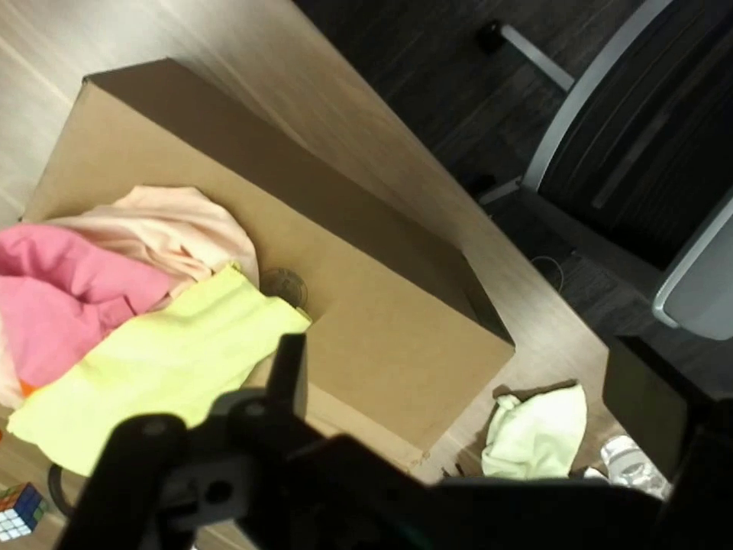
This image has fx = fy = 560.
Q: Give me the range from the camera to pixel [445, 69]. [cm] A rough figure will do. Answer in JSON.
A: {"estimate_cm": 151}
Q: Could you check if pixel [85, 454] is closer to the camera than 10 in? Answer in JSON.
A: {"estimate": false}
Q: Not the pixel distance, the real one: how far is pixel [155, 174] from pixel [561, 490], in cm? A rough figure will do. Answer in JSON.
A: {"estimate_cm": 45}
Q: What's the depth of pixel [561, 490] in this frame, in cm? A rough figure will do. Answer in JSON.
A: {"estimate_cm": 9}
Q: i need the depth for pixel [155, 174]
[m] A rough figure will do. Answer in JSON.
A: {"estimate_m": 0.47}
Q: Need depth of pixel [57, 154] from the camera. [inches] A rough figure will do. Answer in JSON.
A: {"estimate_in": 18}
